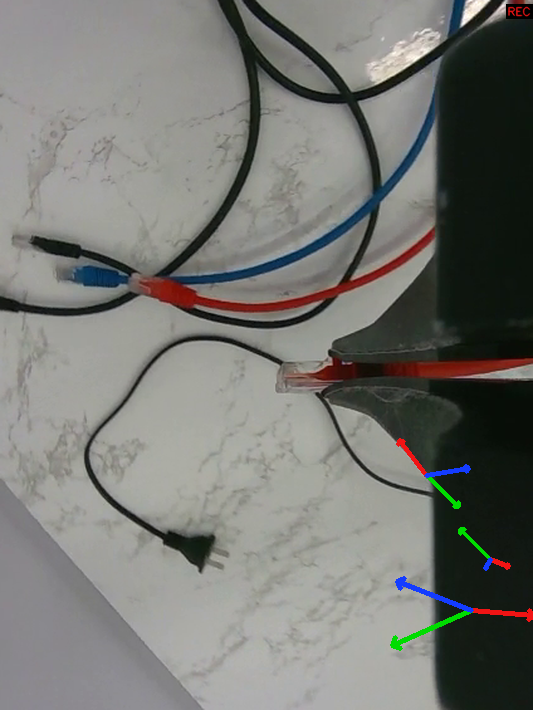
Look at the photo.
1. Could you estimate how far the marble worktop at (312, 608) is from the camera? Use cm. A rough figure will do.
Depth: 44 centimetres.
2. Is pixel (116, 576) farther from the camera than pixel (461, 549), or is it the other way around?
That would be pixel (116, 576).
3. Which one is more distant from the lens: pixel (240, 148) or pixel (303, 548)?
Looks like pixel (303, 548).
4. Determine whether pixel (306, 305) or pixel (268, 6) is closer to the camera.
That's pixel (268, 6).
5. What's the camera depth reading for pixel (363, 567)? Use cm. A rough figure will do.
That's 42 centimetres.
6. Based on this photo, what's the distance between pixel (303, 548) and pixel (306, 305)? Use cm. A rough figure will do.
roughly 22 centimetres
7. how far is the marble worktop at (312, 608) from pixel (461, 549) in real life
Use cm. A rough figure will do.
Estimated: 47 centimetres.
